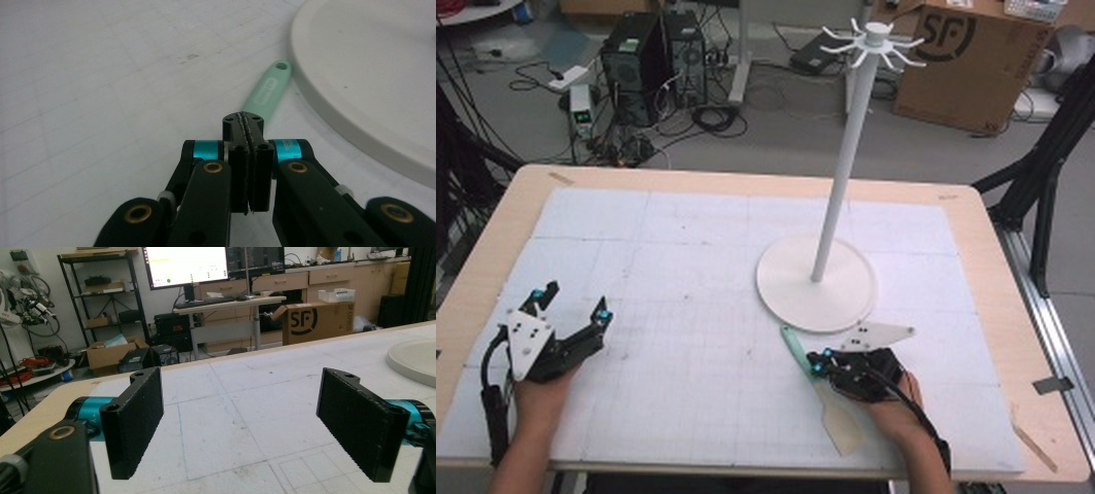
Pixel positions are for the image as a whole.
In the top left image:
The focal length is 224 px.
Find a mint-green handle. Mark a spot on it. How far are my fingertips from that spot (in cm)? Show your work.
Where the fingertips would meet: at (236, 136), depth ≈ 11.2 cm
Mint-green handle: at (264, 93), depth ≈ 13.5 cm
Ahead = object depth − fingertip depth = 13.5 − 11.2 = 2.3 cm
Right of the fingertips ≈ 1.9 cm
Down from the fingertips ≈ -2.5 cm
Total distance = √(ahead² + right² + down²) = √(2.3² + 1.9² + (-2.5)²) = 3.9 cm
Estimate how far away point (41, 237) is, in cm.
10.3
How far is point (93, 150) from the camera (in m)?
0.129
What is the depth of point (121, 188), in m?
0.114
